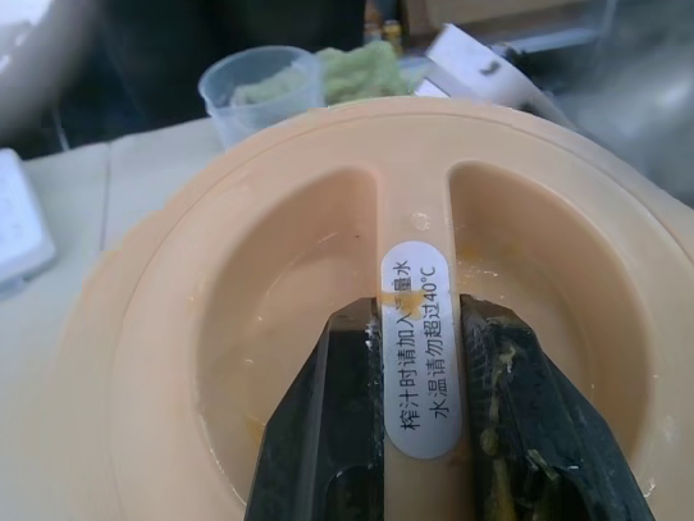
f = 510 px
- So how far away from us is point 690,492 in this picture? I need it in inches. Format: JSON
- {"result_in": 3.1}
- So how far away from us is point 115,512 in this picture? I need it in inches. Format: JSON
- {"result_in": 3.5}
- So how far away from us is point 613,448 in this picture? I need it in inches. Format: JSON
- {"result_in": 2.4}
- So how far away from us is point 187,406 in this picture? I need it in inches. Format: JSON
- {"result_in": 3.7}
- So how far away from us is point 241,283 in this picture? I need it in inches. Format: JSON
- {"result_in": 4.5}
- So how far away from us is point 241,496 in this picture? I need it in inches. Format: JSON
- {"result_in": 3.4}
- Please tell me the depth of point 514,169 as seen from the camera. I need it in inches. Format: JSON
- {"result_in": 4.5}
